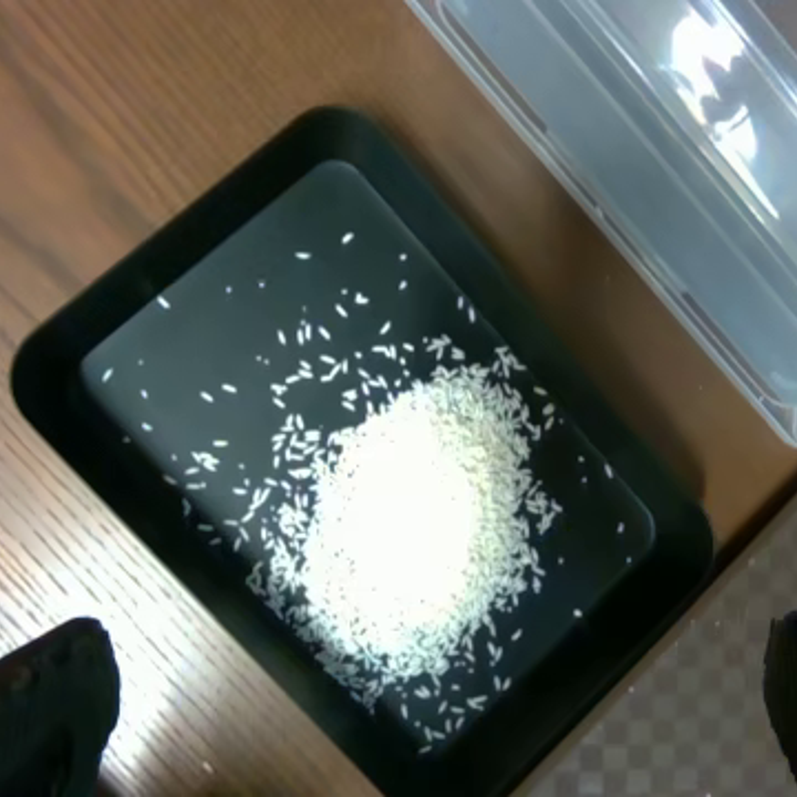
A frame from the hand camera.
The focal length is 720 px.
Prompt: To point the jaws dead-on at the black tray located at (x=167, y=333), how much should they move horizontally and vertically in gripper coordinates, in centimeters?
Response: It's 12.2 cm to the left and 4.4 cm down.

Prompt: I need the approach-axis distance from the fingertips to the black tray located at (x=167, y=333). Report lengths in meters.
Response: Roughly 0.235 m ahead of the tips.

